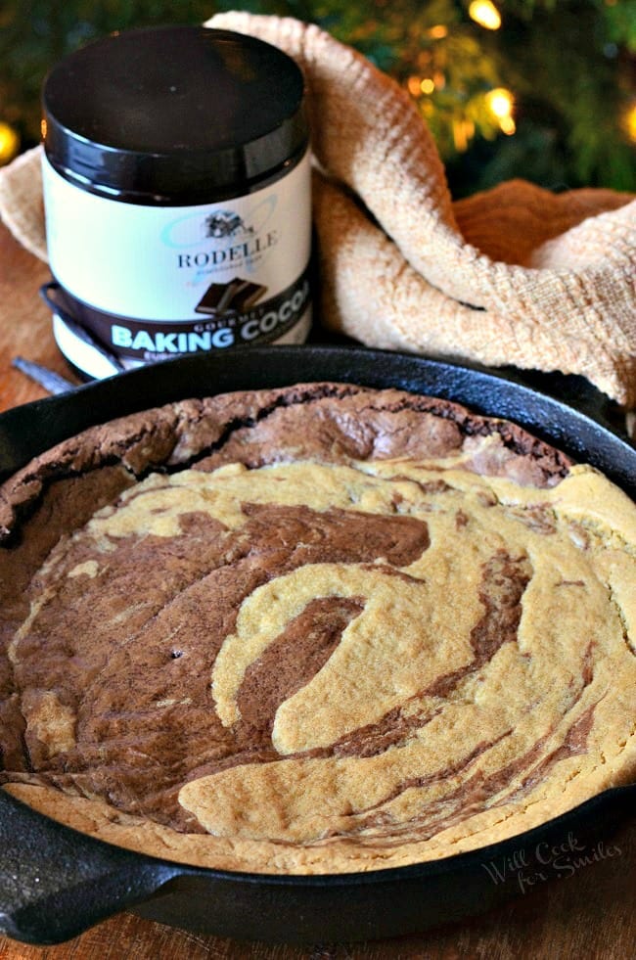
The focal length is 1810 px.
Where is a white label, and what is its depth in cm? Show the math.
Position in the image: (184, 267)
Opposite edges: (49, 259), (305, 271)
Size in pixels = sqrt((305 - 49)^2 + (271 - 259)^2) = 256 px
Real size ≈ 9.1 cm
Depth = focal length * real size / size in pixels = 1810 * 9.1 / 256 = 64.3 cm
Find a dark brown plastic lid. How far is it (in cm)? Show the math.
Position in the image: (175, 114)
Opposite edges: (44, 118), (304, 113)
Size in pixels = sqrt((304 - 44)^2 + (118 - 113)^2) = 260 px
Real size ≈ 9.0 cm
Depth = focal length * real size / size in pixels = 1810 * 9.0 / 260 = 62.7 cm
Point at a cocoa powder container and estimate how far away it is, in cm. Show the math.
Position in the image: (177, 197)
Opposite edges: (168, 355), (183, 26)
Size in pixels = sqrt((183 - 168)^2 + (355 - 26)^2) = 329 px
Real size ≈ 11.6 cm
Depth = focal length * real size / size in pixels = 1810 * 11.6 / 329 = 63.8 cm
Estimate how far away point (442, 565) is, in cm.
58.0
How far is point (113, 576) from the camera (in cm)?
57.8
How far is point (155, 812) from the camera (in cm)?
51.7
